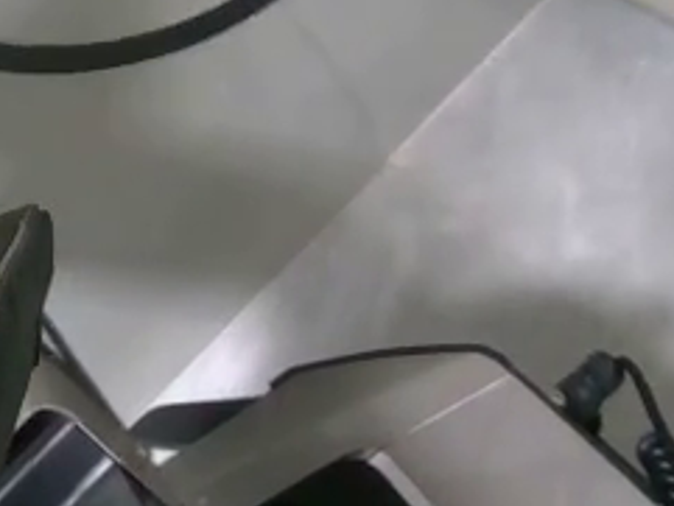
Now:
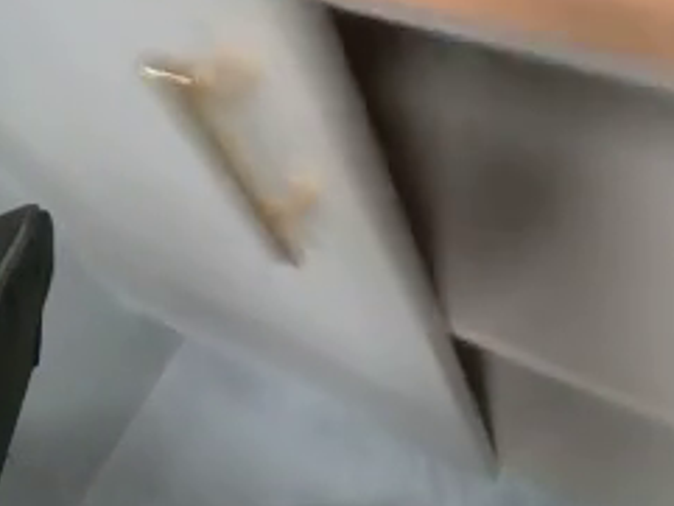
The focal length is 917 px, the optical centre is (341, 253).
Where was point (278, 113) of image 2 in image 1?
out of view
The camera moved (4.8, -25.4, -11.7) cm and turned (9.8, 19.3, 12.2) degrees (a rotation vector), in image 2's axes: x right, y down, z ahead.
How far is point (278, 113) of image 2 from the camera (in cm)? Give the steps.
Match in image 1: out of view, so can't triangulate
Depth by eye ≈ 35.6 cm
